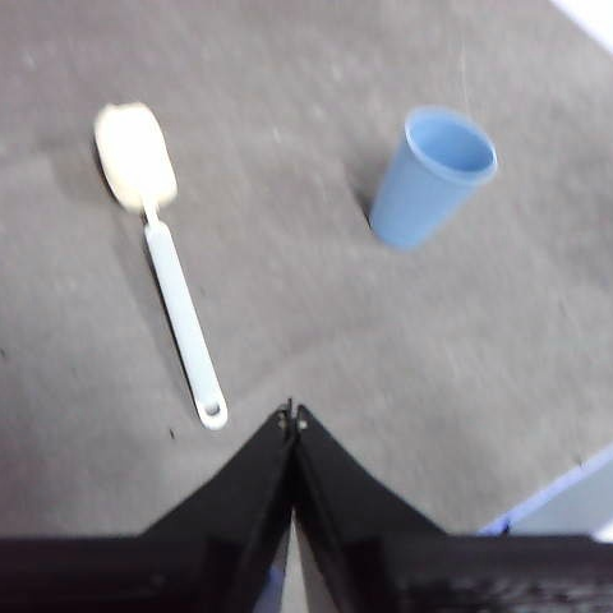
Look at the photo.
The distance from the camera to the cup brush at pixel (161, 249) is 43.5cm.
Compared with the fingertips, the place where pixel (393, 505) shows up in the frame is lower.
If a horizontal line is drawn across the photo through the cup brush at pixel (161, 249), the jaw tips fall below it.
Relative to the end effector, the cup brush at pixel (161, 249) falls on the left.
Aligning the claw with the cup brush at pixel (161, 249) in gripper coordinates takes 9.8cm to the left and 4.0cm down.
